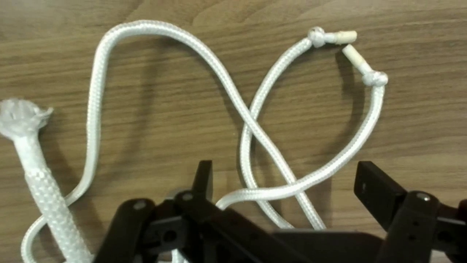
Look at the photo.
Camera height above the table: 16.8 cm
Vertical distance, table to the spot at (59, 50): 0.0 cm
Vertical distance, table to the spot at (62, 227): 1.9 cm
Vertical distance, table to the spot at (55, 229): 2.0 cm
